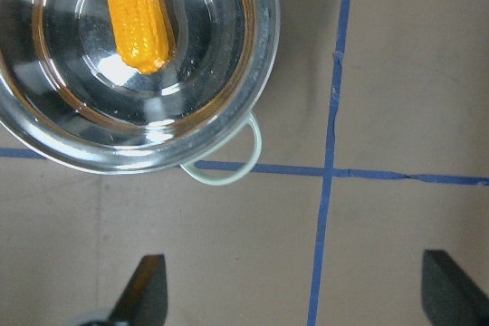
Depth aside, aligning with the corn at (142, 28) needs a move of 111 millimetres to the left and 107 millimetres up.
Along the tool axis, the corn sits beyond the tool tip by 201 millimetres.
